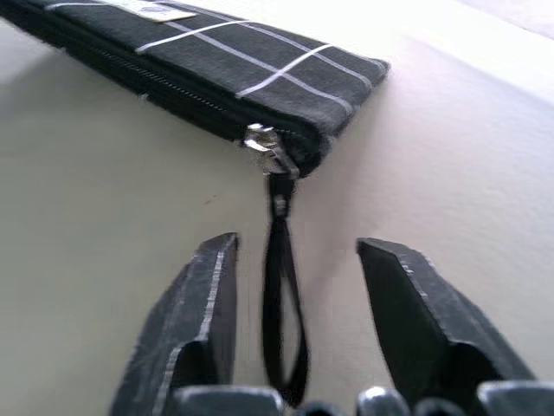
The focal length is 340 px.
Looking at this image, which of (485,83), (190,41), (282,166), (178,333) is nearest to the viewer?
(178,333)

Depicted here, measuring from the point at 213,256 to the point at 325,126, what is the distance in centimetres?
5.5

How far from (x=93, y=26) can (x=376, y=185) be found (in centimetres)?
13.5

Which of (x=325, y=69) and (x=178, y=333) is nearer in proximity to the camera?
(x=178, y=333)

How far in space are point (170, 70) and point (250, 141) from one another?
4.7 centimetres

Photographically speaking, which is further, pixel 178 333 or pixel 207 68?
pixel 207 68

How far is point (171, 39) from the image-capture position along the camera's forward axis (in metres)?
0.134

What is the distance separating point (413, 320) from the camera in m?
0.067

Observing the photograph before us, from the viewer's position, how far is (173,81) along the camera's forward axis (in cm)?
11.8

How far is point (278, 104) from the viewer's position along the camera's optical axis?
0.109 meters

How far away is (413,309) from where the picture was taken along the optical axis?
67 mm

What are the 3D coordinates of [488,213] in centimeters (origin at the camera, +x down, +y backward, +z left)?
(0.2, -14.5, -9.3)

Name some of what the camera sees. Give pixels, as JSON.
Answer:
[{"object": "pull strap", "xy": [283, 295]}]

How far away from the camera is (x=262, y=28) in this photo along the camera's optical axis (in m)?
0.164

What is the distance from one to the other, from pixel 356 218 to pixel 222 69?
0.077 meters

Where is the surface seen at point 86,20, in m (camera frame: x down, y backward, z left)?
(-0.077, -0.138, 0.077)

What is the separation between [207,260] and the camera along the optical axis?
0.076 metres

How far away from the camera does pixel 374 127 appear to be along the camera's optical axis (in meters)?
0.175
